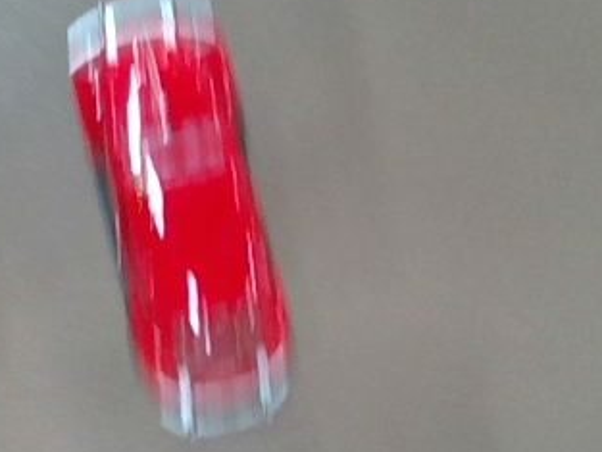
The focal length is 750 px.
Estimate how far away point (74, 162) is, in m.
0.227
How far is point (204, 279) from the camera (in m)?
0.196
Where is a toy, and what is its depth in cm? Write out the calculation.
Pixel: (181, 214)
Endpoints: (111, 230), (254, 196)
Span in the image = sqrt((254 - 111)^2 + (230 - 196)^2) = 147 px
Real span ≈ 4.0 cm
Distance from the camera = focal length * real span / span in the image = 750 * 4.0 / 147 = 20.4 cm
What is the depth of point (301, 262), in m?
0.235
